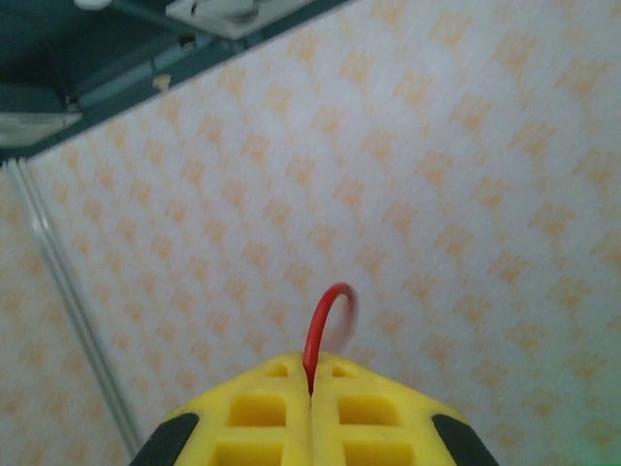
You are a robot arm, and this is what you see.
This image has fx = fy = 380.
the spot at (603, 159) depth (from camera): 53 centimeters
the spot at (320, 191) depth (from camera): 67 centimeters
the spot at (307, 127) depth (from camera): 65 centimeters
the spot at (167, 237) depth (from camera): 79 centimeters
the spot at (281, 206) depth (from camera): 70 centimeters
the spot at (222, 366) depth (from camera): 83 centimeters
